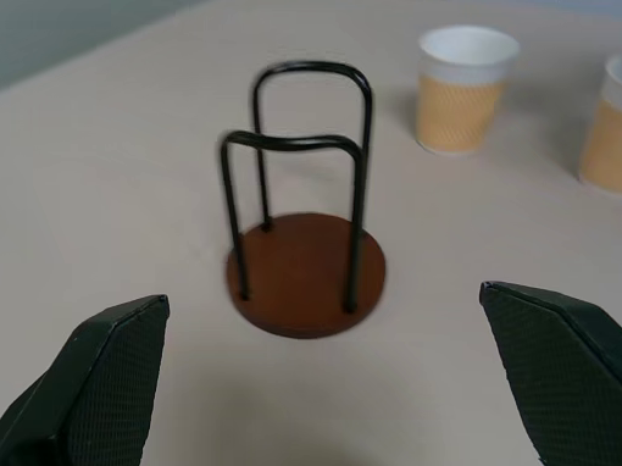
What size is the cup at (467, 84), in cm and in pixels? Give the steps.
Real size ≈ 10.2 cm
Edge pixels: (465, 153), (470, 25)
Size in pixels = √((470 - 465)² + (153 - 25)²) = 128 px
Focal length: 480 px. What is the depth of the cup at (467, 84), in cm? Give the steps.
Distance = focal length × real size / size in pixels = 480 × 10.2 / 128 = 38.2 cm
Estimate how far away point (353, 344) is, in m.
0.279
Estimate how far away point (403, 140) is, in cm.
42.6
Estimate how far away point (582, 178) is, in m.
0.364
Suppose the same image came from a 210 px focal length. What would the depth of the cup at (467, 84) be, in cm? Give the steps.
Distance = focal length × real size / size in pixels = 210 × 10.2 / 128 = 16.7 cm
